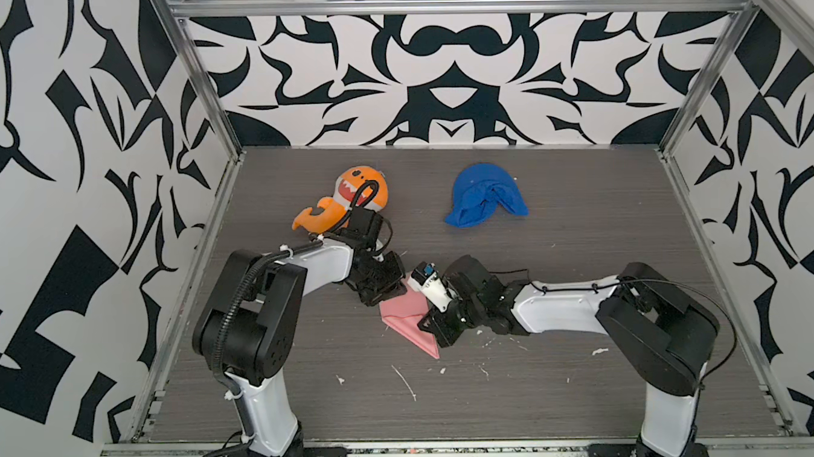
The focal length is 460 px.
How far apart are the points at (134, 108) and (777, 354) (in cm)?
133.4
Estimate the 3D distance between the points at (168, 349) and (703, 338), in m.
0.962
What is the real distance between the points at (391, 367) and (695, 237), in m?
0.776
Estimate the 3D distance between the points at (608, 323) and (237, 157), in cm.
107.6
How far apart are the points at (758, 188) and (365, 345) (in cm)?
86.8
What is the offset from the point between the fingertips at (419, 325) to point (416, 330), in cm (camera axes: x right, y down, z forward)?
-0.6, 0.7, -0.8
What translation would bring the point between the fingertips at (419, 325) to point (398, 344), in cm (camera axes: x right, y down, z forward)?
-4.1, 3.4, -1.0
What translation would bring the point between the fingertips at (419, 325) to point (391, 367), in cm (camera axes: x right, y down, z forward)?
-5.3, 6.8, -3.9
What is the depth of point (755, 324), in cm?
96.5
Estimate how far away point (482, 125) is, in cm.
123.6
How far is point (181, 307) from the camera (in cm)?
100.0
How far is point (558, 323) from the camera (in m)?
0.627
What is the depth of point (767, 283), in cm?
91.6
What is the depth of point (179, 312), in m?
0.994
